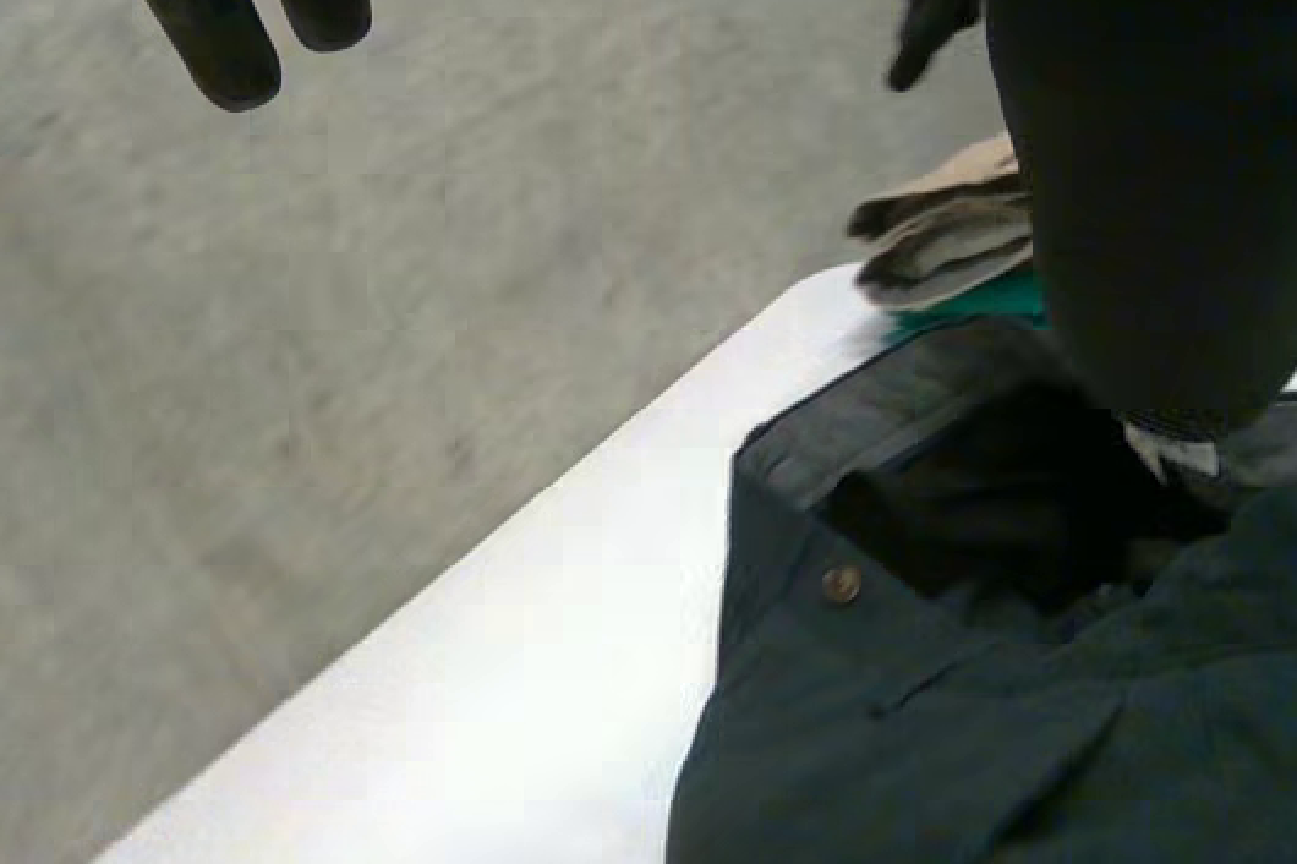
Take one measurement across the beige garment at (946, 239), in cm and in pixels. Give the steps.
Actual size: about 7.9 cm
Opposite edges: (919, 179), (969, 287)
Apparent size = sqrt((969 - 919)^2 + (287 - 179)^2) = 119 px
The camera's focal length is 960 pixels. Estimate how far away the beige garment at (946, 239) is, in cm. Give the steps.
Depth = focal length * actual size / apparent size = 960 * 7.9 / 119 = 63.7 cm
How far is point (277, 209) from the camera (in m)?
0.72
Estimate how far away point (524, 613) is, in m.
0.62
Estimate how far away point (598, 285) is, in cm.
87.5
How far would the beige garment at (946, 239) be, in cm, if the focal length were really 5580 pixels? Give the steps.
Depth = focal length * actual size / apparent size = 5580 * 7.9 / 119 = 370.4 cm
